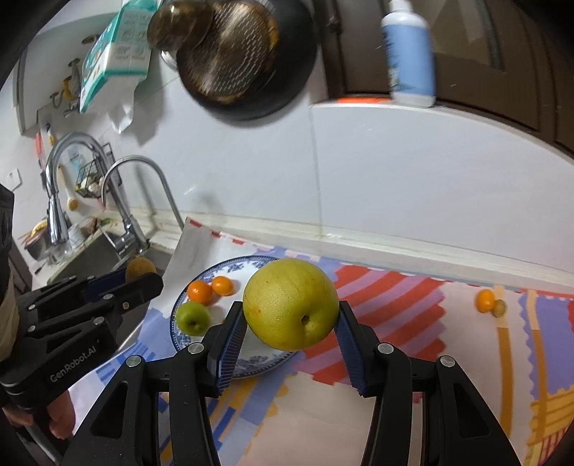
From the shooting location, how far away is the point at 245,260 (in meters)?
0.384

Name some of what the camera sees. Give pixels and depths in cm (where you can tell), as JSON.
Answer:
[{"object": "large yellow-green pear", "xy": [290, 304], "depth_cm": 9.4}, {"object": "kiwi", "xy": [139, 269], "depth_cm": 14.1}, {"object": "colourful mat", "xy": [394, 298], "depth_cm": 28.8}, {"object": "small greenish fruit", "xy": [499, 308]}]

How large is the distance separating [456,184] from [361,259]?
187mm

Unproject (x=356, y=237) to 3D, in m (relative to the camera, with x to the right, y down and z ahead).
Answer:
(0.103, -0.014, 0.335)

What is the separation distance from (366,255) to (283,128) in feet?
0.736

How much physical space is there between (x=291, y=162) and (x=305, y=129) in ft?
0.181

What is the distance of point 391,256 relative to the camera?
1.015 ft

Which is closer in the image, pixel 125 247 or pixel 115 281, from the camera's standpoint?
pixel 115 281

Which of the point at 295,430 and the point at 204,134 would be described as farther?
the point at 204,134

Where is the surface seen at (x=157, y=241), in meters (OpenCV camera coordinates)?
(-0.361, -0.014, 0.527)

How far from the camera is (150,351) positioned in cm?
25.2

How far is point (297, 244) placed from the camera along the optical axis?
1.234ft

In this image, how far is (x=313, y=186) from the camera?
1.036 ft

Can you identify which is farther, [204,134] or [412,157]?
[204,134]

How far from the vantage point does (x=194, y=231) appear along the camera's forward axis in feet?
1.223

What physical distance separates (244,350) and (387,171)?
29.1 cm

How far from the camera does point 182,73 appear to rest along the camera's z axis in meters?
0.225

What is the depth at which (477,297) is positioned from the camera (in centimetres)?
24.3
